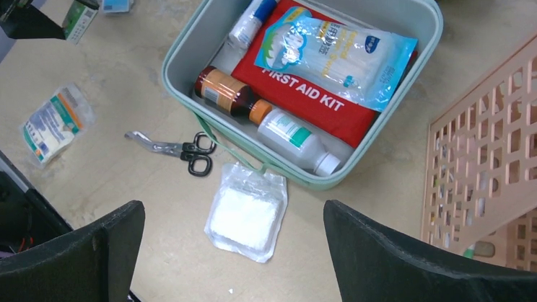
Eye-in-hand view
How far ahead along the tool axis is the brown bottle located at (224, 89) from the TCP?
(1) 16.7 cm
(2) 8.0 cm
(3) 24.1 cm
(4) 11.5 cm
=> 3
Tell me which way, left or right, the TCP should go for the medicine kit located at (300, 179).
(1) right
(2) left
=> 1
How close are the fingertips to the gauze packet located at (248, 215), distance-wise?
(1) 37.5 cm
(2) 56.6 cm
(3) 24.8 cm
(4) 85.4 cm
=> 3
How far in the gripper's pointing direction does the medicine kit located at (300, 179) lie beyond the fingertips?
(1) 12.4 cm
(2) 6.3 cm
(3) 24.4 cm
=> 1
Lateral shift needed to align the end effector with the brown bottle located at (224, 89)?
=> Left 1.3 cm.
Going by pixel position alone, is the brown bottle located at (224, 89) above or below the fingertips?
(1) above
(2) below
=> 1
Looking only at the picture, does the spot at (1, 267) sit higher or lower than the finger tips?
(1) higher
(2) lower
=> 2
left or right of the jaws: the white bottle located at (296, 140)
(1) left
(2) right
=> 2
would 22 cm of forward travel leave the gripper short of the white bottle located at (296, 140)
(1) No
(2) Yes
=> 1
